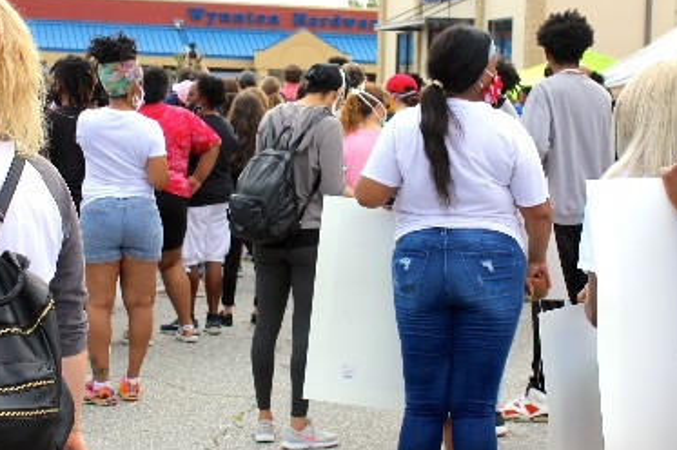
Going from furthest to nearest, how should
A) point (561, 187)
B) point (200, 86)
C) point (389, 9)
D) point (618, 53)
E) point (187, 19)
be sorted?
point (187, 19), point (389, 9), point (618, 53), point (200, 86), point (561, 187)

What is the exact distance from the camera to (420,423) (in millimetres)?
5179

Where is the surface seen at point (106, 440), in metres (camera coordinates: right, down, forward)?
(-1.23, 1.13, 7.16)

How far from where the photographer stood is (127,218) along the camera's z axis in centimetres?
774

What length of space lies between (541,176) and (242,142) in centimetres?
653

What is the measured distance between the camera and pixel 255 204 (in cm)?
671

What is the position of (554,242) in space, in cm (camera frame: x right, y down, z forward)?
(119, 9, 747)

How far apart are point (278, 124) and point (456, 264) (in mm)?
2133

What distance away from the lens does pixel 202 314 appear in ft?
39.0

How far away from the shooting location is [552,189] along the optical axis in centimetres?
742

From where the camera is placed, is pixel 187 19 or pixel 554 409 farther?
pixel 187 19

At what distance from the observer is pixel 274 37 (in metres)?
56.3

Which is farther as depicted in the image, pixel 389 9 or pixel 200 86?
pixel 389 9

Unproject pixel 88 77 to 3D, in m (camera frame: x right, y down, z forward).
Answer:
(-1.52, -0.90, 8.18)

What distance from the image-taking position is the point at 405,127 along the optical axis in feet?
17.1

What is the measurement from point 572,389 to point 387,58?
120 ft

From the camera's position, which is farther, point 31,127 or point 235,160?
point 235,160

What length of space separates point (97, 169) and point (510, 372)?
10.0 ft

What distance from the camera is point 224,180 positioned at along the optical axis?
11.2 meters

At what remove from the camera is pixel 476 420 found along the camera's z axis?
16.8 feet

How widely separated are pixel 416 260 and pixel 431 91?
0.65m

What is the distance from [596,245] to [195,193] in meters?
6.90

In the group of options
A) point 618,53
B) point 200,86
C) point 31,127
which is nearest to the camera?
point 31,127
